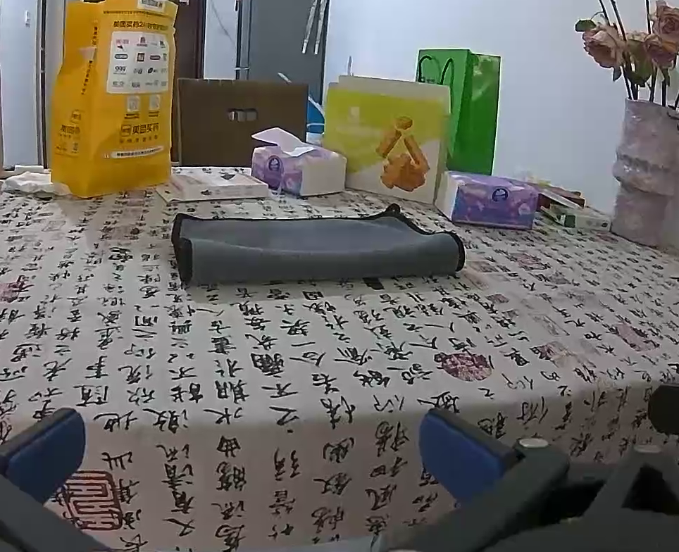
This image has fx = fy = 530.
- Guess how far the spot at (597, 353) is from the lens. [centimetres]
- The estimated depth of the spot at (597, 353) from the camera is 42 centimetres.
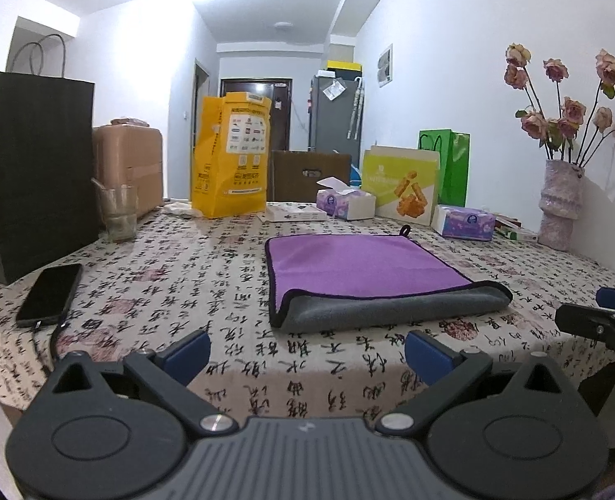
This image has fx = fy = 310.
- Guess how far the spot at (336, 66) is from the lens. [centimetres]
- The estimated depth of the spot at (336, 66) from the camera is 310 centimetres.
